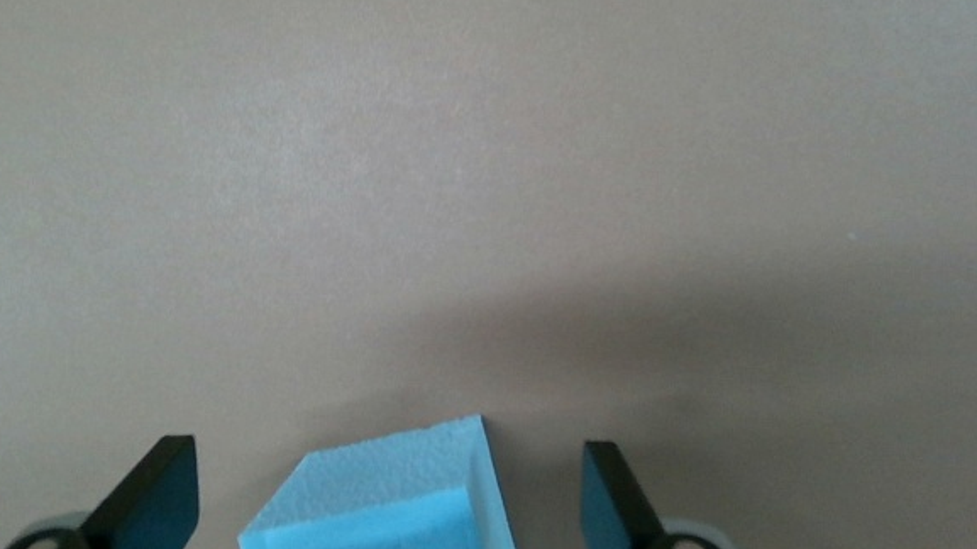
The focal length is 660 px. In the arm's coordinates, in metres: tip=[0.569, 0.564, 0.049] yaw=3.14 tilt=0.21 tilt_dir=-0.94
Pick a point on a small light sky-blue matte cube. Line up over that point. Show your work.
Small light sky-blue matte cube: at (385, 526)
Going straight down, the gripper lands at: (423, 407)
Offset right in the image: about 0.000 m
Offset up in the image: about -0.012 m
Image right, in the arm's axes = (cos(yaw), sin(yaw)) = (cos(3.14), sin(3.14)) = (-1.000, 0.002)
Image up, in the arm's axes = (-sin(yaw), cos(yaw)) = (-0.002, -1.000)
Move = offset right * image right + offset up * image up = 0.000 * (-1.000, 0.002) + (-0.012) * (-0.002, -1.000) = (0.000, 0.012) m
New position = tip + move = (0.569, 0.564) + (0.000, 0.012) = (0.569, 0.576) m
Distance to move = sqrt(0.000^2 + 0.012^2) = 0.012 m
Lined up before the move (within 0.02 m)? 0.012 < 0.02, so yes
